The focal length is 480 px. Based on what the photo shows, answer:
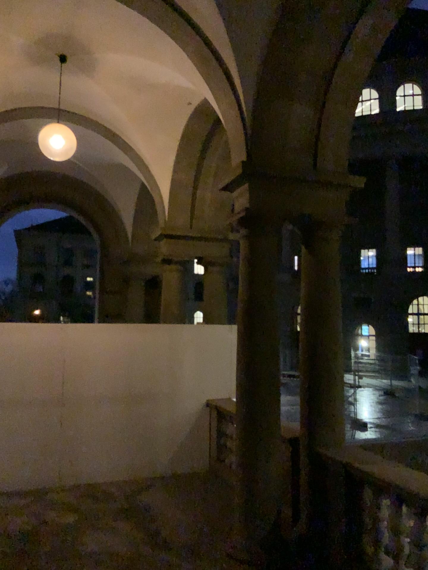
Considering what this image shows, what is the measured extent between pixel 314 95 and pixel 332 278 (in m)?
1.70

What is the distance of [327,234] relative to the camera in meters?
4.52

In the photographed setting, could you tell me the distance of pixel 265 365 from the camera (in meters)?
4.20

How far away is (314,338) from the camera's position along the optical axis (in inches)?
179

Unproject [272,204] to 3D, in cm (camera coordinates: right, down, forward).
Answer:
(54, -68, 436)

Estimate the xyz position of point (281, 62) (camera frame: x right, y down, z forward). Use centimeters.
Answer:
(59, -189, 416)

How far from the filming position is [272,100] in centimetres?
427

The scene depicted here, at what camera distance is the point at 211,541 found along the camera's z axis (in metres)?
4.44

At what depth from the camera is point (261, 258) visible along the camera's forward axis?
4.34 meters

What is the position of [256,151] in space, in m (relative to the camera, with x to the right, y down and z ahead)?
(0.39, -1.15, 4.31)

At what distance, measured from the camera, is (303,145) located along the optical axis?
4.51 m

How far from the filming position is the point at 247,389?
418cm

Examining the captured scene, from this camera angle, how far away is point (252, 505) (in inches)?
161

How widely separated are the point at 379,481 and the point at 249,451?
42.6 inches
